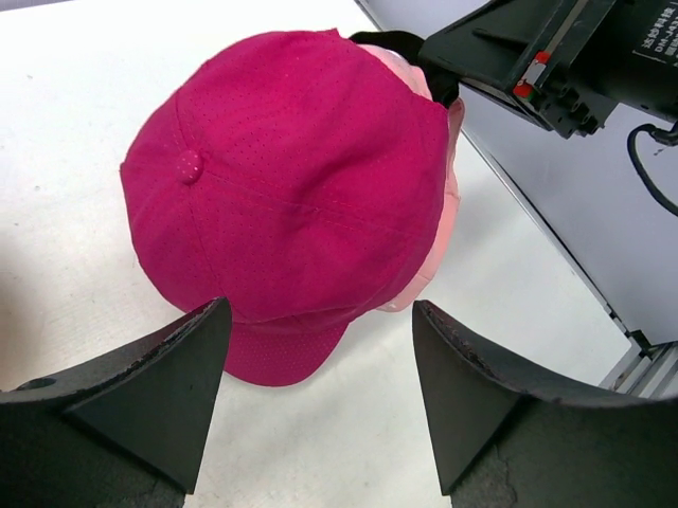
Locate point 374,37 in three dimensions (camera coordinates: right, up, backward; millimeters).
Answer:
(24, 140, -262)

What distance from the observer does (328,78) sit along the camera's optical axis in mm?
182

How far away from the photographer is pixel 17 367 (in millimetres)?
325

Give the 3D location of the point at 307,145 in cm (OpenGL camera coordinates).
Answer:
(-1.2, 4.7, -17.2)

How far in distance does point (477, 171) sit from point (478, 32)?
0.35 m

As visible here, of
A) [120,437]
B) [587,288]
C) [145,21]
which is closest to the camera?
[120,437]

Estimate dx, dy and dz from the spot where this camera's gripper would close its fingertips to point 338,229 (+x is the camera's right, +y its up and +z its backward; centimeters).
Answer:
(0.6, 3.1, -4.1)

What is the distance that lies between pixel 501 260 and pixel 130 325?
0.41 metres

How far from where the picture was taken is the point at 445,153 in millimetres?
221

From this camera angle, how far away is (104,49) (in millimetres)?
459

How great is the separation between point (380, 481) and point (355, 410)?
2.53 inches

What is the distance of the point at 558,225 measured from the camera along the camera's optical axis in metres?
0.60

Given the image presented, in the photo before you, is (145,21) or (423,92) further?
(145,21)

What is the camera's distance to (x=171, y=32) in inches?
19.45

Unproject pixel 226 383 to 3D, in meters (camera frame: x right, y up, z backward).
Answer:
(-0.097, -0.110, -0.364)

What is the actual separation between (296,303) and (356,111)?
3.56 inches

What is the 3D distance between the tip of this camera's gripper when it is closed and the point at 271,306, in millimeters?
52

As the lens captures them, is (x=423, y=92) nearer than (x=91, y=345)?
Yes

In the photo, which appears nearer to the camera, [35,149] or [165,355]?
[165,355]

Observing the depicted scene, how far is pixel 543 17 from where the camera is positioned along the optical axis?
19.4 cm

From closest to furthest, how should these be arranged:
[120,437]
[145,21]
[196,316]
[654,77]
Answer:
[120,437]
[196,316]
[654,77]
[145,21]

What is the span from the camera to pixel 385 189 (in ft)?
0.63

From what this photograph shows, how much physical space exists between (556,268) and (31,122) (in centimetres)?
61.0

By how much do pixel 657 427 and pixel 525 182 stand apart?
634mm

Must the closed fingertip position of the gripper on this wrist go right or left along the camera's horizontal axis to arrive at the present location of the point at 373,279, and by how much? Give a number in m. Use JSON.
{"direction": "right", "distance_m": 0.023}

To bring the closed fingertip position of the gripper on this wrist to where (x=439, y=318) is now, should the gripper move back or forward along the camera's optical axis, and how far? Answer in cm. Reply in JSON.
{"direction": "back", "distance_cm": 2.8}

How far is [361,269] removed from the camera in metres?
0.20
